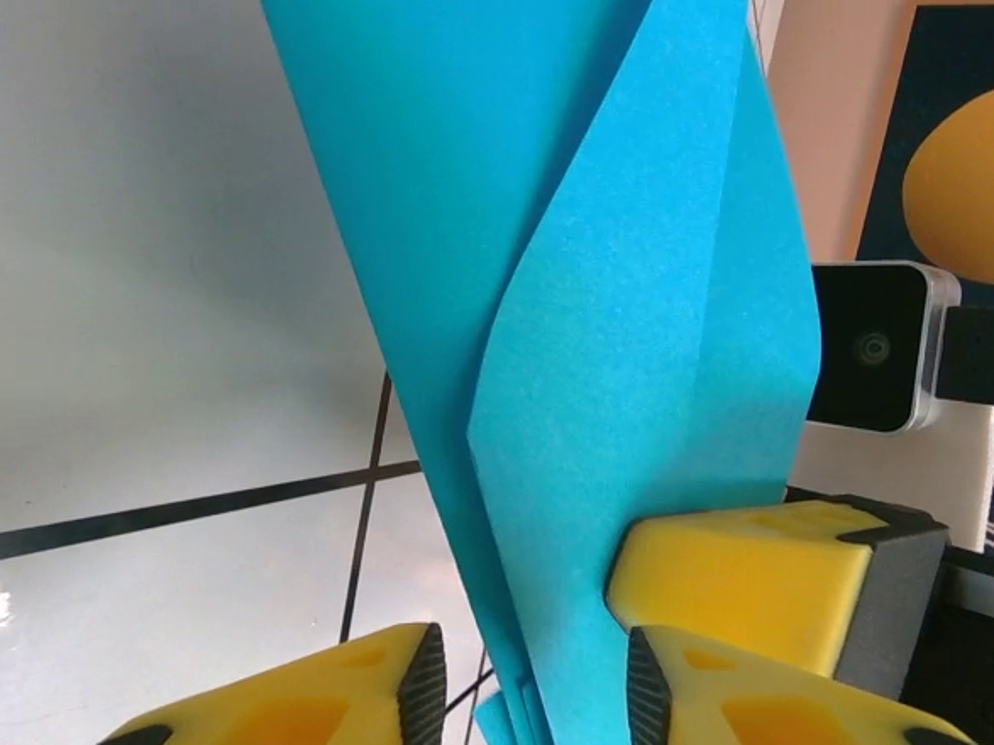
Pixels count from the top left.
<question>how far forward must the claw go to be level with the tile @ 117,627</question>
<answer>It's 1.4 centimetres.</answer>
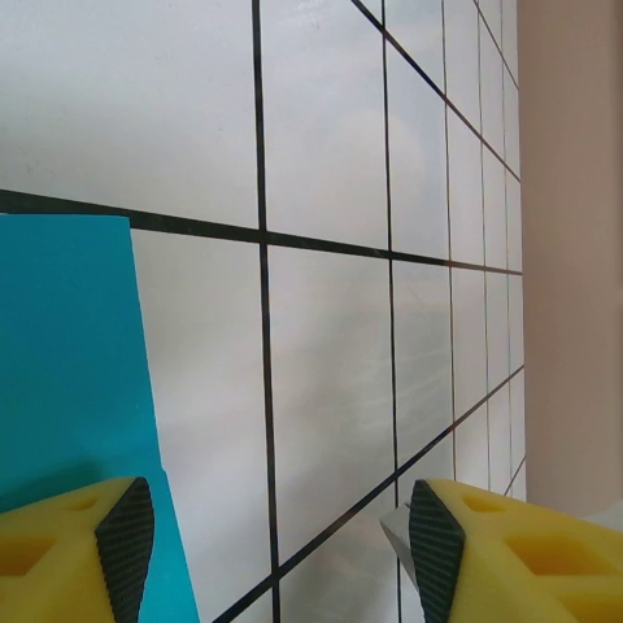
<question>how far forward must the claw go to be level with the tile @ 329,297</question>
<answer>It's 9.7 centimetres.</answer>
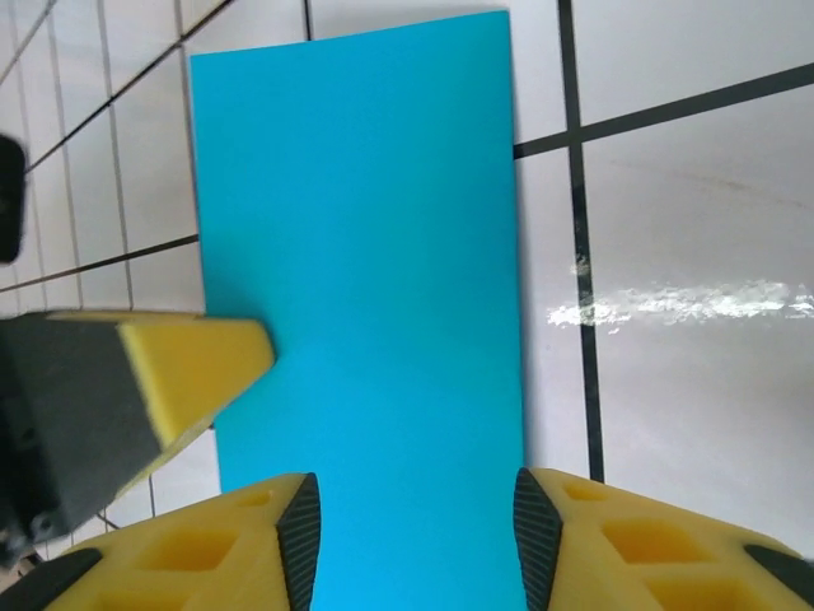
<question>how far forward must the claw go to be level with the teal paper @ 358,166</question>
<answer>It's 8.6 centimetres.</answer>
